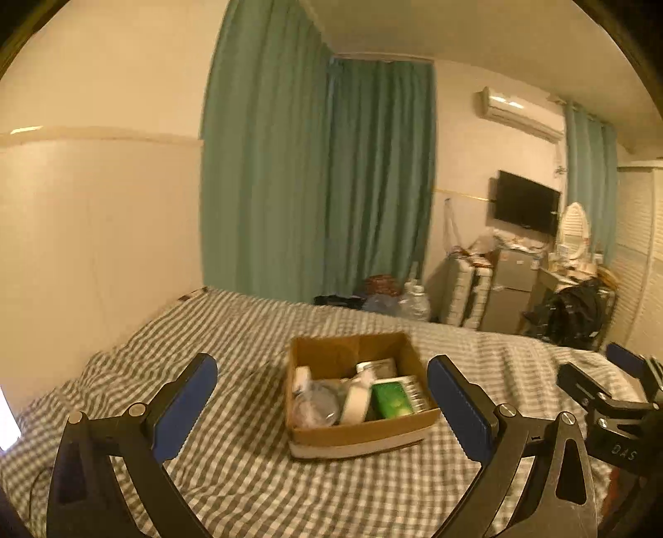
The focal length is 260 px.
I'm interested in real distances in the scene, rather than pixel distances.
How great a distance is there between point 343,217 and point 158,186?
6.139 ft

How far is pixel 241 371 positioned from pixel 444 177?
216.8 cm

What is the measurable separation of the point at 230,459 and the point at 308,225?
173.4cm

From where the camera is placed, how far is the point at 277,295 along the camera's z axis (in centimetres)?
151.8

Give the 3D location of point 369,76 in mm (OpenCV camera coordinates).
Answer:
(457, -1968, 1807)

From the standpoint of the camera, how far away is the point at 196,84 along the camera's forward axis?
539 mm

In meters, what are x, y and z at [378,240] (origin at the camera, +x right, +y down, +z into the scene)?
(0.524, -0.390, 2.299)

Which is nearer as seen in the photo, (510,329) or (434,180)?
(510,329)

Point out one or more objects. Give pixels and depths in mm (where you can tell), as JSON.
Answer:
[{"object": "checked bedspread", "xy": [249, 476], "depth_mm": 269}, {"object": "open cardboard box", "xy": [398, 422], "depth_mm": 277}, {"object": "white bottle", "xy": [356, 399], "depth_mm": 340}, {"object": "cream wall", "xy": [95, 231]}, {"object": "green packet", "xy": [392, 399], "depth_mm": 335}, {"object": "clear plastic bag", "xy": [313, 408]}]

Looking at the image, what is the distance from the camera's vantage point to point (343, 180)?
216.3cm

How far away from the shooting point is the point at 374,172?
2086 mm

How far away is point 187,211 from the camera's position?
673 mm

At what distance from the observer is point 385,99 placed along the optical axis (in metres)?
1.85

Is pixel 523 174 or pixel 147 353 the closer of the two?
pixel 147 353

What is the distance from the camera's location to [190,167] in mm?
642

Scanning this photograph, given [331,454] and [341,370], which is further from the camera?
[341,370]

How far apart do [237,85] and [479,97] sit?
2126 millimetres

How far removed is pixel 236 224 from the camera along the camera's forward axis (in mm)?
1064
